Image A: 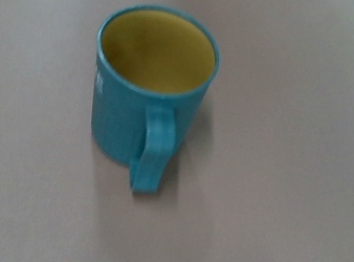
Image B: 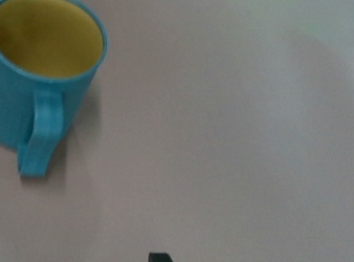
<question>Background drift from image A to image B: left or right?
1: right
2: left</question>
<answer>2</answer>
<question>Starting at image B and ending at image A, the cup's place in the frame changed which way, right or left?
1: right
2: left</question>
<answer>1</answer>
